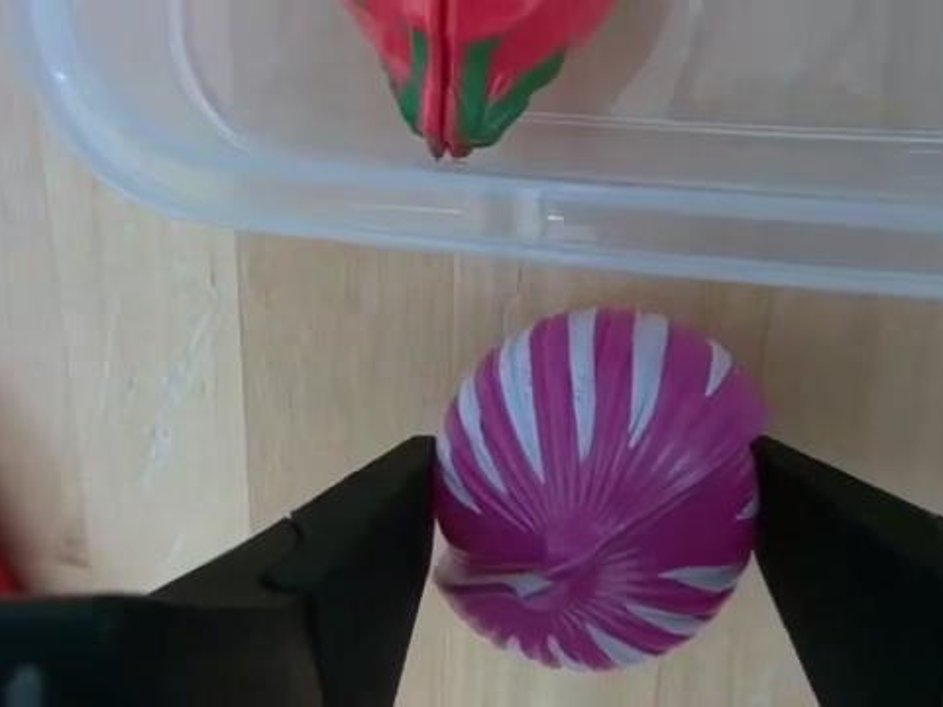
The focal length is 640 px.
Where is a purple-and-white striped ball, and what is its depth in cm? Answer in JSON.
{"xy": [600, 491], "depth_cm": 8.8}
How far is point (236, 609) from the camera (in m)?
0.05
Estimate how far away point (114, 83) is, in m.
0.13
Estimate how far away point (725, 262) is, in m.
0.11
